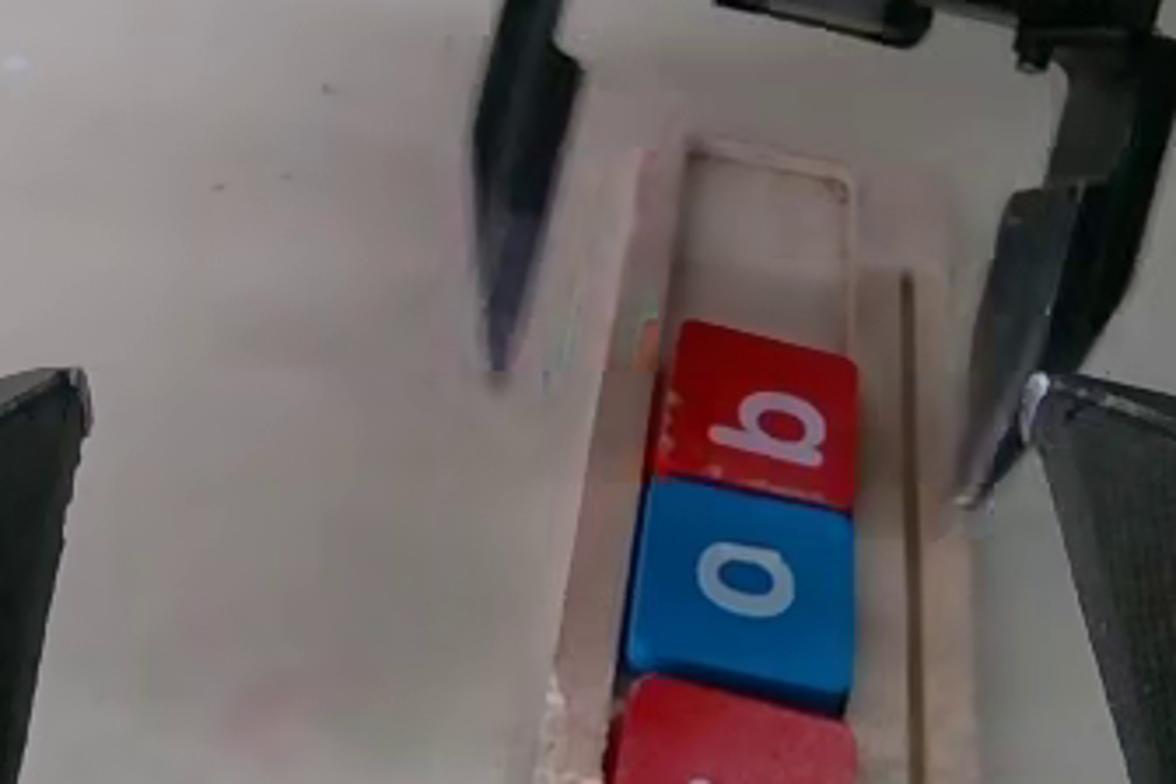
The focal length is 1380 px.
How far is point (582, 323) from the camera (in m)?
0.236
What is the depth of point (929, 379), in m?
0.231
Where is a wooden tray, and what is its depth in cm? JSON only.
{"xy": [764, 243], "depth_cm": 25.1}
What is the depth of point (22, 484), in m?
0.087
